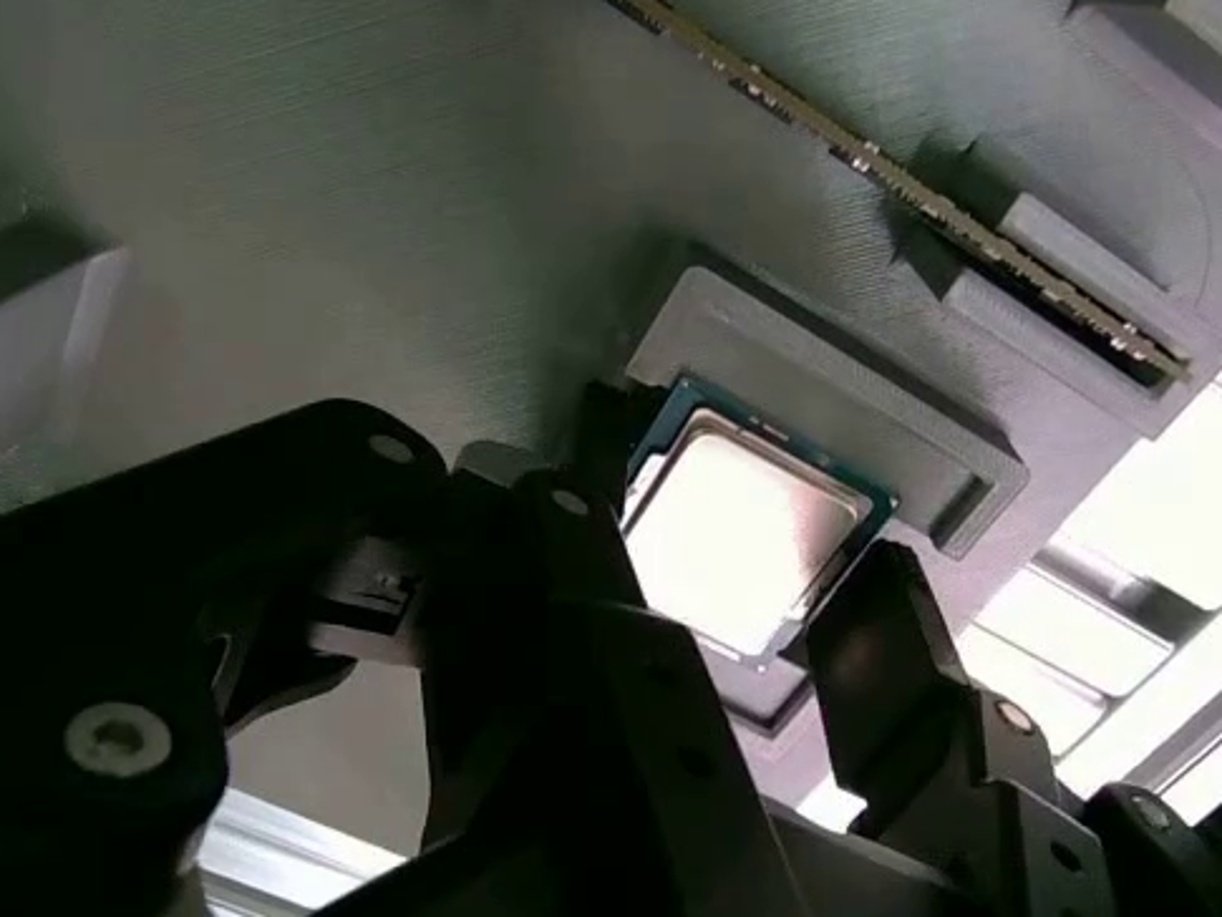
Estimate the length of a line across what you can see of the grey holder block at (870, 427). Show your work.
Real size ≈ 5.8 cm
Endpoints: (658, 309), (1005, 503)
Size in the image = √((1005 - 658)² + (503 - 309)²) = 398 px
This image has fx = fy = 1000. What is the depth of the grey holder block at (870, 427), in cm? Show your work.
Distance = focal length · real size / size in the image = 1000 · 5.8 / 398 = 14.6 cm
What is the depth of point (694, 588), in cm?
15.1
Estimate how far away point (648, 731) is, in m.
0.082
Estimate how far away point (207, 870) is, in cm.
21.7
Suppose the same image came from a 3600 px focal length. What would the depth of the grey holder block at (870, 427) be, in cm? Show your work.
Distance = focal length · real size / size in the image = 3600 · 5.8 / 398 = 52.5 cm
